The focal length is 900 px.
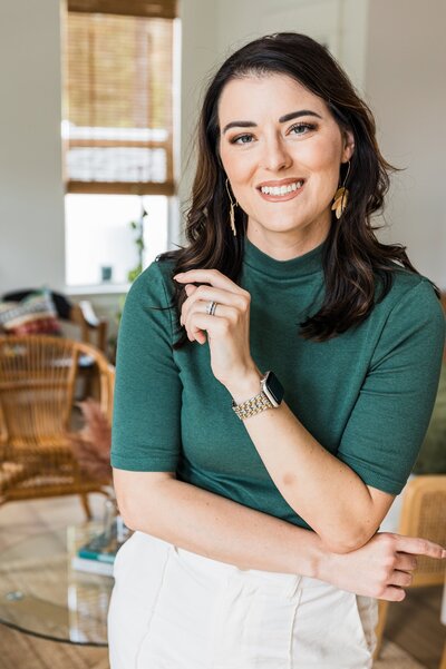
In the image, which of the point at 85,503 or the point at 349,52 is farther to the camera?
the point at 349,52

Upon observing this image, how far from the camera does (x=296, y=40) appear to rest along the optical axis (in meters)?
1.22

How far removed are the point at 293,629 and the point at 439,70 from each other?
16.4 feet

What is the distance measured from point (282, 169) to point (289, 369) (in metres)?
0.28

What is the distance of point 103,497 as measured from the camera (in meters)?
4.45

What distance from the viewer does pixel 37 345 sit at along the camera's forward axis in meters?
3.88

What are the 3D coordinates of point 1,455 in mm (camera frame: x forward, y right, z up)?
(3682, -906, -498)

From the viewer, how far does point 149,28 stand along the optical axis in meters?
6.64

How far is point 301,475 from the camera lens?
1162 millimetres

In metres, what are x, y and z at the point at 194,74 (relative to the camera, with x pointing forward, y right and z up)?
(6.73, -0.21, 1.95)

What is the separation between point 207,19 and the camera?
6695 millimetres

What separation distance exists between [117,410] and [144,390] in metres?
0.05

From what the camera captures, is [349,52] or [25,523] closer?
[25,523]

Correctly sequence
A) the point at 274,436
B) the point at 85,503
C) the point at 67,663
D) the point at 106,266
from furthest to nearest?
the point at 106,266
the point at 85,503
the point at 67,663
the point at 274,436

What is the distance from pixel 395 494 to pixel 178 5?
6.04 m

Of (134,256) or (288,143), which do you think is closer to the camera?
(288,143)

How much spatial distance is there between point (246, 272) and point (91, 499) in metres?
3.29

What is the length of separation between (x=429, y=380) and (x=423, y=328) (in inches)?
2.8

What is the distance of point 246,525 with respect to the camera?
4.09ft

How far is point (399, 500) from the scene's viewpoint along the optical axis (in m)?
3.11

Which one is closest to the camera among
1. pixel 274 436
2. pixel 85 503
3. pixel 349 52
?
pixel 274 436

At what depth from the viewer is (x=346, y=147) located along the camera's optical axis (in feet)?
4.30

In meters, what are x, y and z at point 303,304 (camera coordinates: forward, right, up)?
(1.31, 0.12, 0.04)
